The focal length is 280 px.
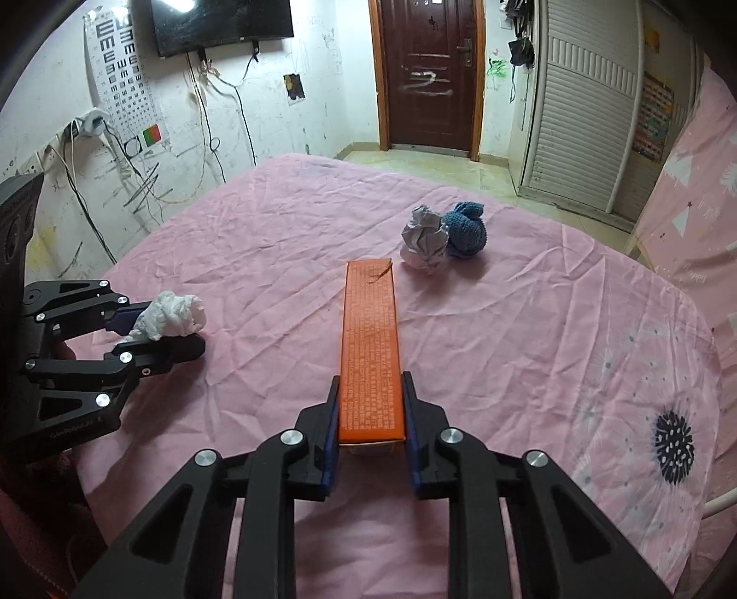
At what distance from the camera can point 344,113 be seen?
6.669 ft

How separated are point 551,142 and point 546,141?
0.126 feet

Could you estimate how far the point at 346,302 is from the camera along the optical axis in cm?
12.9

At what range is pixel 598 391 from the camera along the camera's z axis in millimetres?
114

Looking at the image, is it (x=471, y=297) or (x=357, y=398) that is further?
(x=471, y=297)

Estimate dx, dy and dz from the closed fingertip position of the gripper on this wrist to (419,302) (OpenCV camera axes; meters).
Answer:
(0.027, -0.043, 0.032)

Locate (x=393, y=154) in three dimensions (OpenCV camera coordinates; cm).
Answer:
(20.6, -142.8, 222.2)

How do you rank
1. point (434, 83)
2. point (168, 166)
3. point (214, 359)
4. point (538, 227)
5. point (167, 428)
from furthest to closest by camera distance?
point (434, 83), point (168, 166), point (538, 227), point (214, 359), point (167, 428)

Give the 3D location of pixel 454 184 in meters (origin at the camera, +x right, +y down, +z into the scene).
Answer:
(0.604, -0.935, 1.808)

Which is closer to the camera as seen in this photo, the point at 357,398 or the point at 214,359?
the point at 357,398

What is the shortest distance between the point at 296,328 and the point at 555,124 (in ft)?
6.537

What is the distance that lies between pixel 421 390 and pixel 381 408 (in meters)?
0.037

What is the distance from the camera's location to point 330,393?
4.04 inches

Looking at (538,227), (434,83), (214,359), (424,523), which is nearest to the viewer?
(424,523)

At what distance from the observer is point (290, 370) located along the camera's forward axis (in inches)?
5.43

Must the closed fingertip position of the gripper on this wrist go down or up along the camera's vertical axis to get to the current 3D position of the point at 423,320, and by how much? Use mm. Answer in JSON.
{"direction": "up", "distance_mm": 33}

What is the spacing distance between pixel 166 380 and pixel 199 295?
0.226ft

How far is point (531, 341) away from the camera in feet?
0.458

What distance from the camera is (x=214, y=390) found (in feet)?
0.429

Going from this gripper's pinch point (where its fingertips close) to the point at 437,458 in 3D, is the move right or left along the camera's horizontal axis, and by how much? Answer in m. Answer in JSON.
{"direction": "right", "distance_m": 0.019}

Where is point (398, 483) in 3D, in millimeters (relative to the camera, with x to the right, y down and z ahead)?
(12, 69, 100)

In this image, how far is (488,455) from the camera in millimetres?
69

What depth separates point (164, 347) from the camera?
11.8 cm

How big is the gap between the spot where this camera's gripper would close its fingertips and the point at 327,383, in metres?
0.022

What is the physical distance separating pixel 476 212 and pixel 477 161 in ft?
8.103

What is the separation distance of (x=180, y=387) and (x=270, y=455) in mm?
102

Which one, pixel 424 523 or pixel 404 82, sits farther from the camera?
pixel 404 82
